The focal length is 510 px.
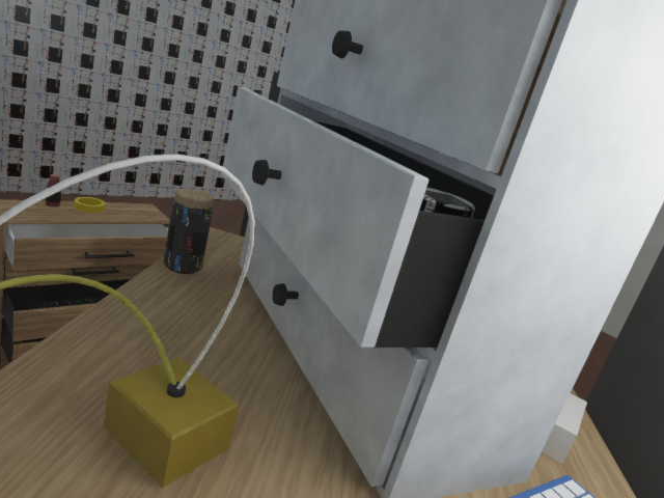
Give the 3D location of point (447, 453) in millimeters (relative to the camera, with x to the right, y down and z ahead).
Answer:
(103, 183, 457)

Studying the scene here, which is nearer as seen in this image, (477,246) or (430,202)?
(477,246)

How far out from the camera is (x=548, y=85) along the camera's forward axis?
1.106 ft

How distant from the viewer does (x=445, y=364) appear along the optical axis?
0.407 metres

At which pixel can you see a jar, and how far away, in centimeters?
(188,230), 75.0 centimeters

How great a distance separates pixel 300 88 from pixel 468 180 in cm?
24.9

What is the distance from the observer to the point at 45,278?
398mm

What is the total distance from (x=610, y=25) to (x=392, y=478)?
0.386m

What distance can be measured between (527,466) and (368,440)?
0.593 ft

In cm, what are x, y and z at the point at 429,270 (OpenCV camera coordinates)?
(7.2, 1.6, 38.1)

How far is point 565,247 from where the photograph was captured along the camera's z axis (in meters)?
0.409

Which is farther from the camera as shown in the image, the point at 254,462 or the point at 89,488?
the point at 254,462

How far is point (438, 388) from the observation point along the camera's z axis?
16.36 inches

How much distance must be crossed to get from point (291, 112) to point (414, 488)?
0.390m

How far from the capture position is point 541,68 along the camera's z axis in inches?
13.72

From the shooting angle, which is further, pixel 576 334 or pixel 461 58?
pixel 576 334

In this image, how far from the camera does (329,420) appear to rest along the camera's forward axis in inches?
21.32

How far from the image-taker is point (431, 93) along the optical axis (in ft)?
1.391
